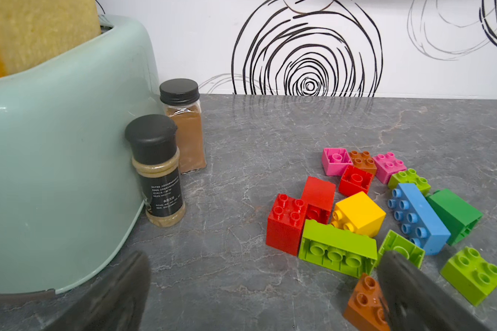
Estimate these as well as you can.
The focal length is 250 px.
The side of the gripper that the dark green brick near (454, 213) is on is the right.
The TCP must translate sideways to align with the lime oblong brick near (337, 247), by sixty-four millimetres to the right.
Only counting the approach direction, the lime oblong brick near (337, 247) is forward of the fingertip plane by eighty-six millimetres.
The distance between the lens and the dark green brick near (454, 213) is two hundred fifty-one millimetres.
